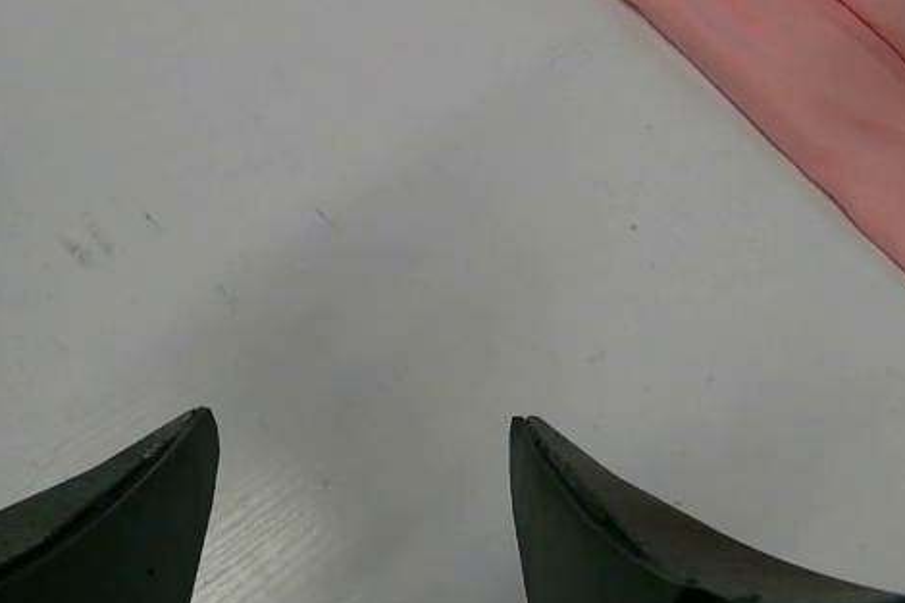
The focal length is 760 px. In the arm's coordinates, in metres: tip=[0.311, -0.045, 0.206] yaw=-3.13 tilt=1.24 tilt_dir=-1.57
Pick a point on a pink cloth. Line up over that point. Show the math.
Pink cloth: pixel (840, 16)
Where the gripper would land: (364, 536)
Error right in the image ≈ 0.270 m
Error up in the image ≈ 0.299 m
Image right, in the arm's axes = (cos(yaw), sin(yaw)) = (cos(-3.13), sin(-3.13)) = (-1.000, -0.012)
Image up, in the arm's axes = (-sin(yaw), cos(yaw)) = (0.012, -1.000)
Move = error right · image right + error up · image up = 0.270 · (-1.000, -0.012) + 0.299 · (0.012, -1.000) = (-0.266, -0.302) m
New position = tip + move = (0.311, -0.045) + (-0.266, -0.302) = (0.045, -0.347) m
Length of the move = √((-0.266)² + (-0.302)²) = 0.402 m
Already lined up (within 0.02 m)? 0.402 ≥ 0.02, so no
